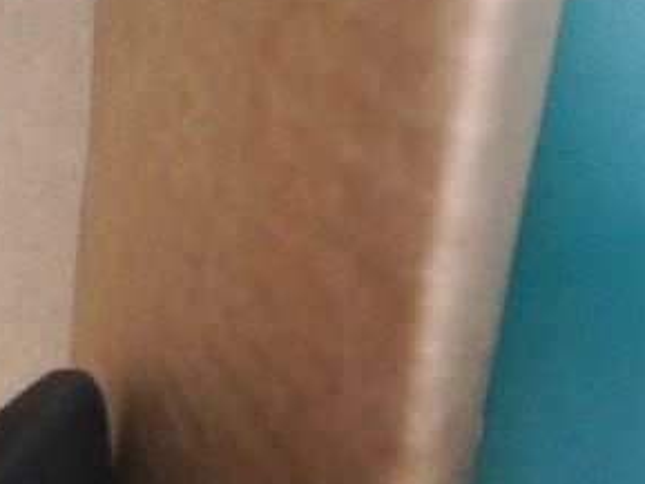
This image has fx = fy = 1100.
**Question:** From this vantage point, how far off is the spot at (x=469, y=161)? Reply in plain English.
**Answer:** The range from the camera to the spot at (x=469, y=161) is 3.0 inches.

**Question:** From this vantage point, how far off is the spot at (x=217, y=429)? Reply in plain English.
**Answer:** The range from the camera to the spot at (x=217, y=429) is 4.3 inches.

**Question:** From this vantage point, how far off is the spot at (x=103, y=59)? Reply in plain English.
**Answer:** The range from the camera to the spot at (x=103, y=59) is 6.5 inches.

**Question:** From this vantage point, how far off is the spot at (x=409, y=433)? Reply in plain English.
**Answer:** The range from the camera to the spot at (x=409, y=433) is 3.2 inches.

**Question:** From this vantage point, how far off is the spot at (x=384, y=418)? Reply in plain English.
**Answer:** The range from the camera to the spot at (x=384, y=418) is 3.2 inches.

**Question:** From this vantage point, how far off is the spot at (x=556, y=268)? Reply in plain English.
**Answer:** The range from the camera to the spot at (x=556, y=268) is 6.8 inches.

